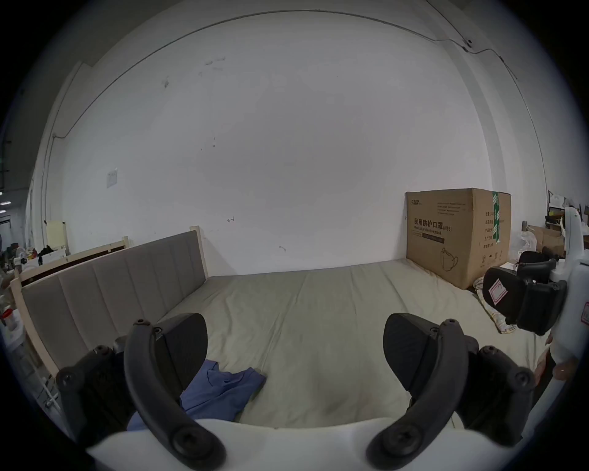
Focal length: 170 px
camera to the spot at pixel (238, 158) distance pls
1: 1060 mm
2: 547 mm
1: 1060 mm

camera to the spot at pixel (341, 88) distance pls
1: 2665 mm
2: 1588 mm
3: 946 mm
3: 946 mm

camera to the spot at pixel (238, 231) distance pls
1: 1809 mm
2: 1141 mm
2: 1141 mm

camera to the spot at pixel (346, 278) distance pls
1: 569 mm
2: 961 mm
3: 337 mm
2: 961 mm

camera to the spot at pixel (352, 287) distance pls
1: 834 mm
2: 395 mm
1: 834 mm

